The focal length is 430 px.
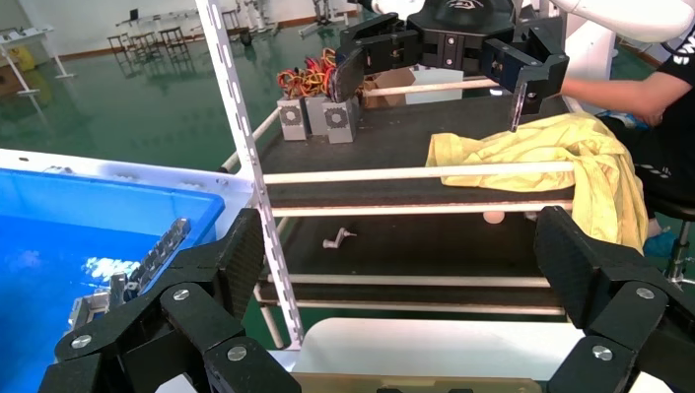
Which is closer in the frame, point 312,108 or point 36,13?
point 312,108

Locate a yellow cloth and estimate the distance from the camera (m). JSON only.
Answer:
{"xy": [546, 150], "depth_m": 1.062}

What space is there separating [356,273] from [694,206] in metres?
1.03

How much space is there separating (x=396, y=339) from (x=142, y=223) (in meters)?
0.46

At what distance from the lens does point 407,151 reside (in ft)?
4.50

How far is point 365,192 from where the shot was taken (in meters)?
1.20

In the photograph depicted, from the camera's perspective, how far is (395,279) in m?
1.38

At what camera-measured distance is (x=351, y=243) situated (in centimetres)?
161.7

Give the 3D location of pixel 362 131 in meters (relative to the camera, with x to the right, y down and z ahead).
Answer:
(0.057, -0.239, 1.578)

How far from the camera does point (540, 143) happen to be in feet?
3.58

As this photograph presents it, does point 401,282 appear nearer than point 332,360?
No

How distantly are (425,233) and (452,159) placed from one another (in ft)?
1.47

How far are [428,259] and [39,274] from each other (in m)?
1.14

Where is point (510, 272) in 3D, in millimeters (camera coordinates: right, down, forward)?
(525, 245, 1350)

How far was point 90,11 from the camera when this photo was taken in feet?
21.91

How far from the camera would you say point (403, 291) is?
1.38 meters

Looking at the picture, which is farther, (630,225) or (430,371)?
(630,225)

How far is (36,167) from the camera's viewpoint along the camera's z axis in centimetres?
76.9
